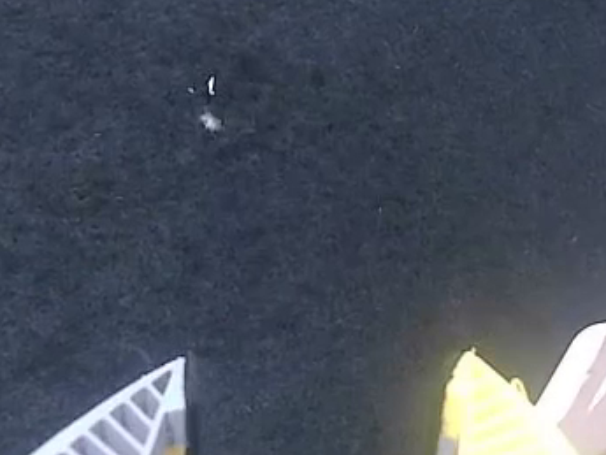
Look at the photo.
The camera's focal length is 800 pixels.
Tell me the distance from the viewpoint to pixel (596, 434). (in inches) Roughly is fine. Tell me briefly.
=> Depth: 7 inches.
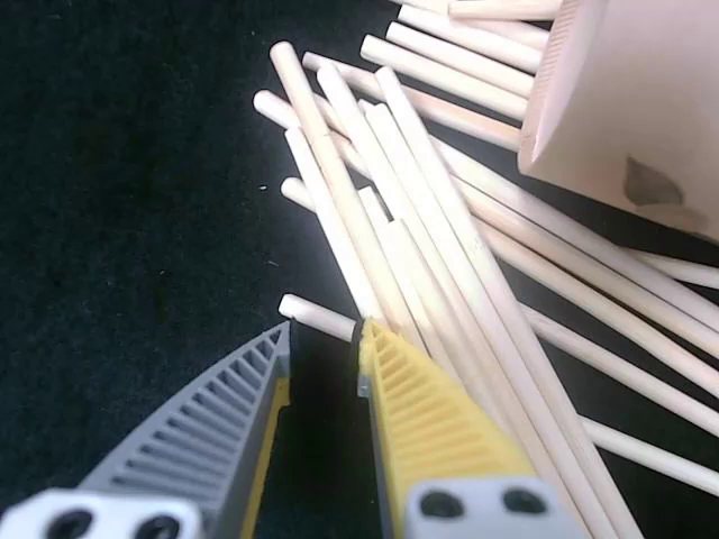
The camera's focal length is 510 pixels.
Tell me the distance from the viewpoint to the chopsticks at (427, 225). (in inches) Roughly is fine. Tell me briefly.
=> Depth: 6 inches.
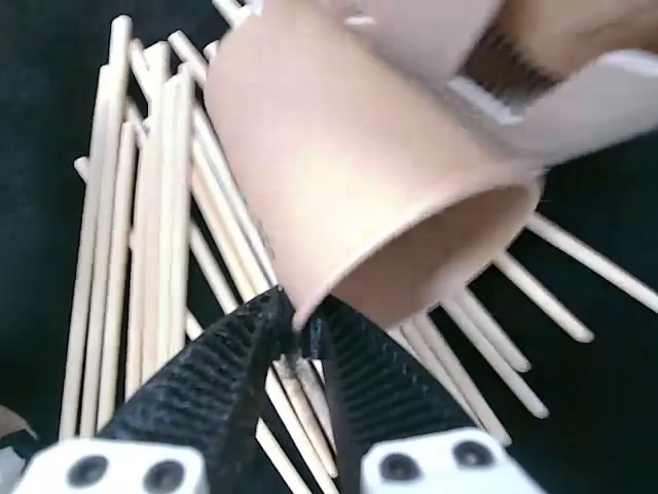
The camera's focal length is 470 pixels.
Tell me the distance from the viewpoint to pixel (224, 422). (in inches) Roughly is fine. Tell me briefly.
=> Depth: 3 inches.
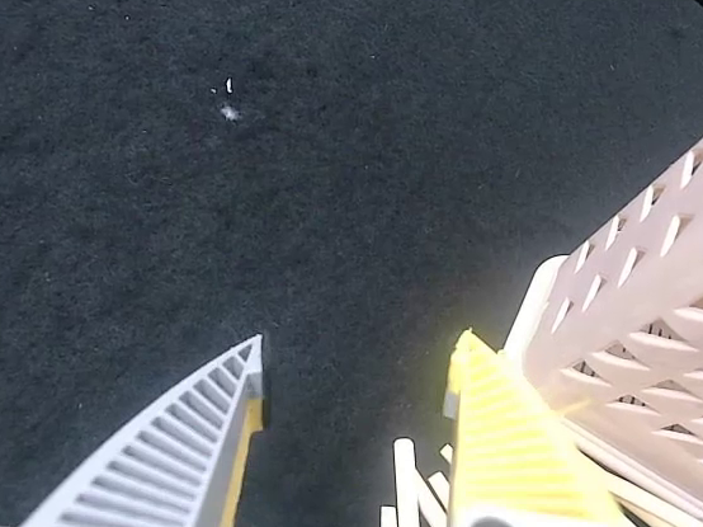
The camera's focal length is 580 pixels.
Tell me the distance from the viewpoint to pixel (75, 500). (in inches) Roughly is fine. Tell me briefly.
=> Depth: 3 inches.
